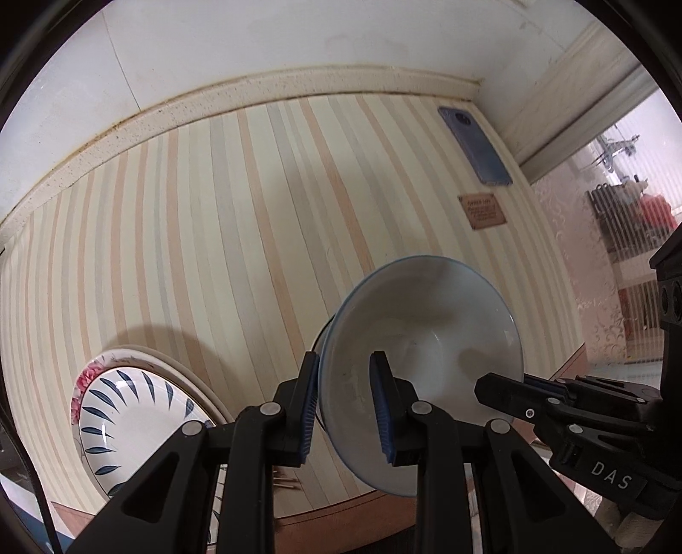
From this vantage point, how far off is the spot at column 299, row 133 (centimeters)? Roughly 27.0 cm.
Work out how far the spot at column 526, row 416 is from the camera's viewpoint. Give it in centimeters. It's roughly 12.1 cm from the lens.
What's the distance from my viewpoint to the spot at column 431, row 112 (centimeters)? Maybe 32.0 cm.
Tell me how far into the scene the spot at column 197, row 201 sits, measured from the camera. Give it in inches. Looks like 9.2 in.
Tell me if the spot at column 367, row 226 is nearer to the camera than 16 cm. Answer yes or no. No
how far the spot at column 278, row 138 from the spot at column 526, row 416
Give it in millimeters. Looks like 353 mm.
